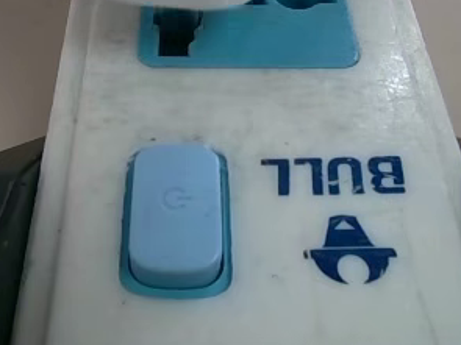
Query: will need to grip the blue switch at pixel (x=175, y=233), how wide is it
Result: Around 0.5 in, I'd say.
